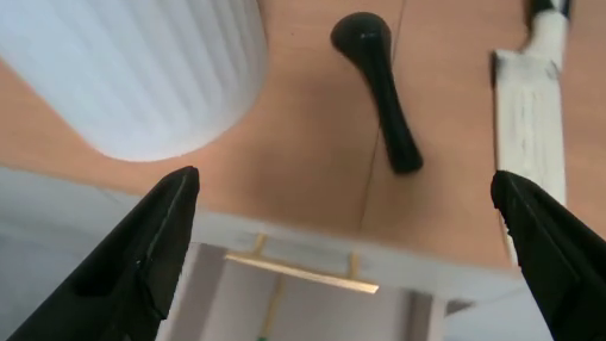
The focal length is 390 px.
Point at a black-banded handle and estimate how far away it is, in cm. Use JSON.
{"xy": [553, 25], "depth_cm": 29.9}
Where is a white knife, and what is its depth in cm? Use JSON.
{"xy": [526, 69], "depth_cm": 29.4}
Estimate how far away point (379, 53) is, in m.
0.29
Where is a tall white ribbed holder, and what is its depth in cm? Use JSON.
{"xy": [137, 48], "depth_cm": 19.5}
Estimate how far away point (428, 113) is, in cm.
31.6
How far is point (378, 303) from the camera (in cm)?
63.6
